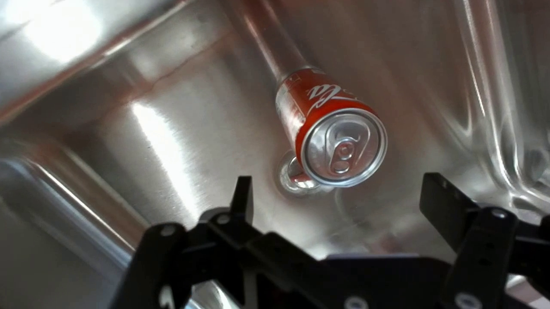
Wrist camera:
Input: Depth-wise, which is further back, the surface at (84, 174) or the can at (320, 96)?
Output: The surface at (84, 174)
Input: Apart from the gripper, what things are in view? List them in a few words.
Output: A drink can, a shiny metal basin
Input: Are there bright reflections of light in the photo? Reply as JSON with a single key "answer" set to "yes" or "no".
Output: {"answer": "yes"}
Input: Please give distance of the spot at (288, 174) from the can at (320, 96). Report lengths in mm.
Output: Roughly 122 mm
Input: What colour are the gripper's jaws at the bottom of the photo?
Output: The gripper's jaws are black.
